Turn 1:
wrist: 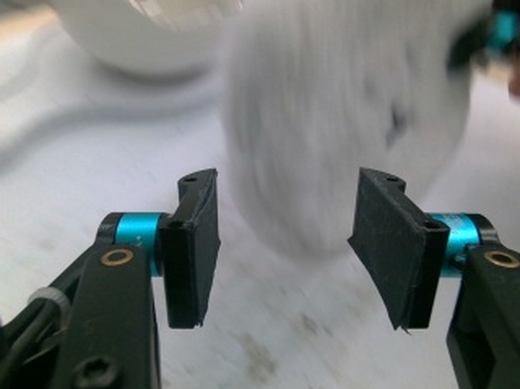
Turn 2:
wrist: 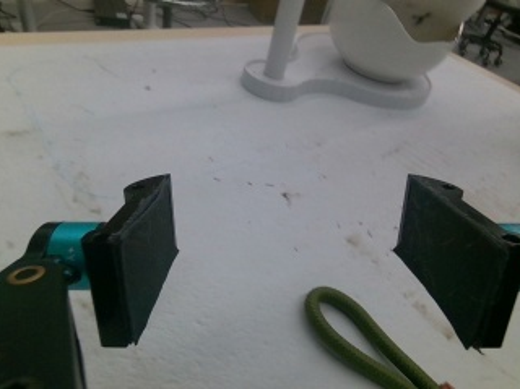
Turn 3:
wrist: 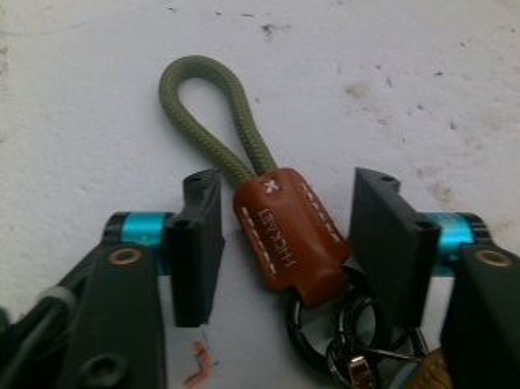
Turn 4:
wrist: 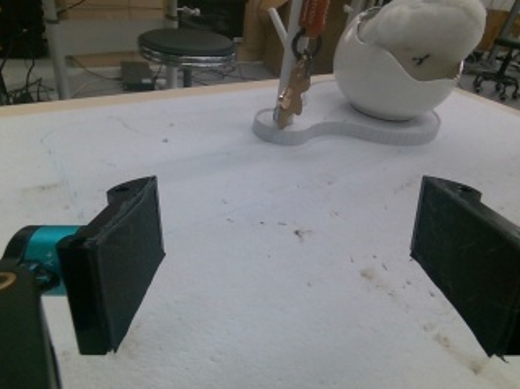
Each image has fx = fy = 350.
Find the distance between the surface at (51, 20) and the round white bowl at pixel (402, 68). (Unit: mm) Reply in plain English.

Around 1591 mm.

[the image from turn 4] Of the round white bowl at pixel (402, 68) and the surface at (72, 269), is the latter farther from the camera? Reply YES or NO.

NO

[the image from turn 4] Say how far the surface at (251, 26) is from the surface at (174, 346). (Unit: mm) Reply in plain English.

Estimated: 2873 mm.

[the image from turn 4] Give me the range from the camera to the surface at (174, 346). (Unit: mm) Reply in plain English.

Depth: 158 mm.

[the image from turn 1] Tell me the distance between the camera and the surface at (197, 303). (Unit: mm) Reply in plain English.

The camera is 85 mm from the surface at (197, 303).

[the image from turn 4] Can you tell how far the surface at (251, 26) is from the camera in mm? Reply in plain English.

I'd estimate 2688 mm.

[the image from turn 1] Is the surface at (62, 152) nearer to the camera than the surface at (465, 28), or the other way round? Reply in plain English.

Closer: the surface at (465, 28)

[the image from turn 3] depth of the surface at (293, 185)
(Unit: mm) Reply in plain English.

It's roughly 107 mm from the lens.

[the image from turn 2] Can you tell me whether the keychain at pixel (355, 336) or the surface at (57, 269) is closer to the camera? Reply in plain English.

I'd say the surface at (57, 269).

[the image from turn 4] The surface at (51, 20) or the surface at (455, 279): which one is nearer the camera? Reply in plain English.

That would be the surface at (455, 279).

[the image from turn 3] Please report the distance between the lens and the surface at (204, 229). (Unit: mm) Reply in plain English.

That's 73 mm.

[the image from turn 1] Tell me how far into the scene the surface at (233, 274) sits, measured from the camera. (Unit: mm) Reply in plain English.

About 181 mm from the camera.

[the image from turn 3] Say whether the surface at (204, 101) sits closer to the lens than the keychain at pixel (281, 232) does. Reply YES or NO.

NO

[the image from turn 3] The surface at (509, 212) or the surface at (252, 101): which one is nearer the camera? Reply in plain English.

I'd say the surface at (509, 212).

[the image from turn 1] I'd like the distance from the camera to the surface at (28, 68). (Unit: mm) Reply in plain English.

Approximately 251 mm.

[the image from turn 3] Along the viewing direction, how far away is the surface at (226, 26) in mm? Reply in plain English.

Maybe 157 mm.

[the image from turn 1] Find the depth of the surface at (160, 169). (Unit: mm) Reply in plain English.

224 mm, roughly.

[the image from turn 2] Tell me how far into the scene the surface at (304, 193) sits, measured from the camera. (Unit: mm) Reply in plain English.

Around 235 mm.

